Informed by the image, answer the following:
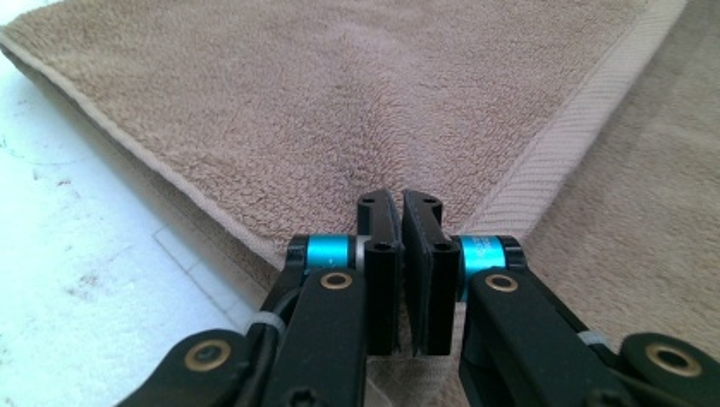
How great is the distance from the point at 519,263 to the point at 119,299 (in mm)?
140

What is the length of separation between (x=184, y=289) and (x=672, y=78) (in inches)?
11.21

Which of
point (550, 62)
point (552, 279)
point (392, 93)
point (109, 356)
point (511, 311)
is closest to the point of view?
point (511, 311)

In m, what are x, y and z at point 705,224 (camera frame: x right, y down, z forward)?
(0.154, 0.009, 0.165)

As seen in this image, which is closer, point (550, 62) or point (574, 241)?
point (574, 241)

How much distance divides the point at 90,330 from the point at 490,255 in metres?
0.140

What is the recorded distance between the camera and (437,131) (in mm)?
180

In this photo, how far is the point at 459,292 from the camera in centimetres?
8.1

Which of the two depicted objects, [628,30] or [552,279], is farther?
[628,30]

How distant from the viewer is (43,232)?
0.153m

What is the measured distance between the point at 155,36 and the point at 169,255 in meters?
0.135

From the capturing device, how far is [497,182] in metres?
0.155

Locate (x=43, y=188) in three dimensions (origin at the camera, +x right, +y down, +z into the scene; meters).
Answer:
(-0.141, -0.007, 0.164)

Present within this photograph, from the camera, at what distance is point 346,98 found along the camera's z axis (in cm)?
18.8

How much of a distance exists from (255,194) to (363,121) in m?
0.065

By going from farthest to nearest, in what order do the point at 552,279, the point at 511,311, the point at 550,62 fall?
the point at 550,62 → the point at 552,279 → the point at 511,311

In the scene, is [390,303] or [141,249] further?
[141,249]

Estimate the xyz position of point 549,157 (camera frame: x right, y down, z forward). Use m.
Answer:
(0.083, -0.020, 0.163)

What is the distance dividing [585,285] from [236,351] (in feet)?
0.469

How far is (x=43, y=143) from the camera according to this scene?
0.585ft

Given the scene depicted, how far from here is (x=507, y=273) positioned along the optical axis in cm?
7.4

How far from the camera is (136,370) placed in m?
0.126

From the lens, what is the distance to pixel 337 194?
152 millimetres
